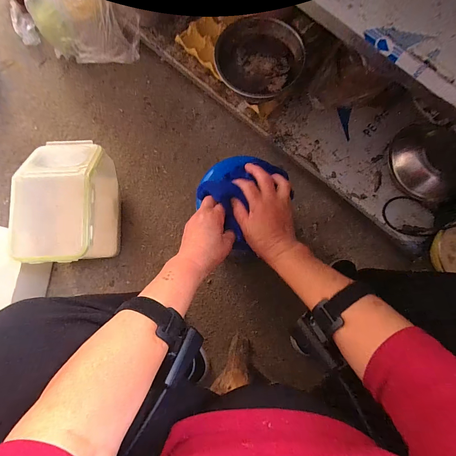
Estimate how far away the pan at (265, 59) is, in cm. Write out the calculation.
Endpoints: (214, 59), (305, 59)
True span ≈ 18.9 cm
Span in the image = 305 − 214 = 91 px
Focal length ≈ 270 px
Depth = focal length × true span ÷ span in the image = 270 × 18.9 ÷ 91 = 56.1 cm
